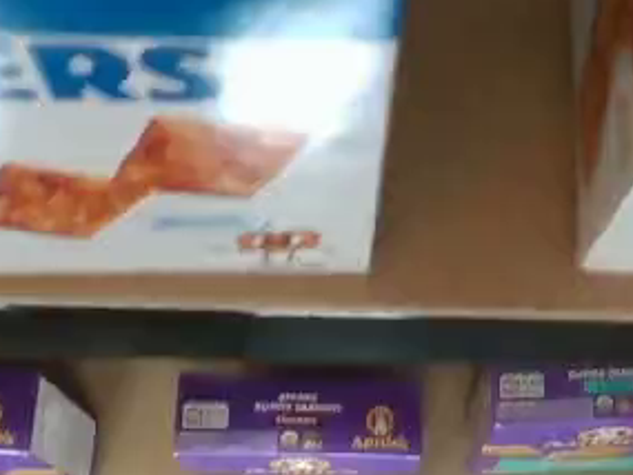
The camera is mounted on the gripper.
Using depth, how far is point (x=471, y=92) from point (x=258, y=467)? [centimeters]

50.6 centimetres.

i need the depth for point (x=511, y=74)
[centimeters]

32.4 centimetres.

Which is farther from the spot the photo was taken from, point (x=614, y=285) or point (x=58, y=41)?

Point (x=614, y=285).

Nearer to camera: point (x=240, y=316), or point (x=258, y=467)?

Point (x=240, y=316).

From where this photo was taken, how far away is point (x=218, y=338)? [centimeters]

34.9 centimetres.

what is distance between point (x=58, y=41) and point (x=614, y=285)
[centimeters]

16.5 centimetres.

